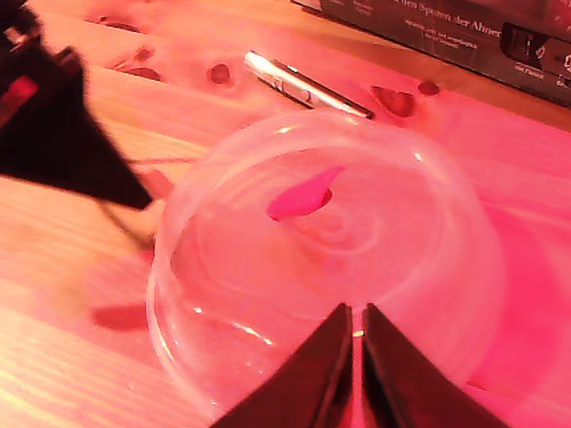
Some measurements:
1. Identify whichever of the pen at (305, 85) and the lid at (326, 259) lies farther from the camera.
The more distant is the pen.
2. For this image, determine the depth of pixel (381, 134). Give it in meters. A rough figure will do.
About 0.37 m.
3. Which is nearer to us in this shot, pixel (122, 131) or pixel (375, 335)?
Pixel (375, 335), it seems.
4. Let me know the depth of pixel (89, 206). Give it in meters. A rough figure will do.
Depth: 0.39 m.
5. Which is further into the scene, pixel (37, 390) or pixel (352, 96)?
Probably pixel (352, 96).
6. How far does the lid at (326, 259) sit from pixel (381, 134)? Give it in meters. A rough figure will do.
Estimated: 0.09 m.
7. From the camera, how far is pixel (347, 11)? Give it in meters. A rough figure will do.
0.47 m or so.
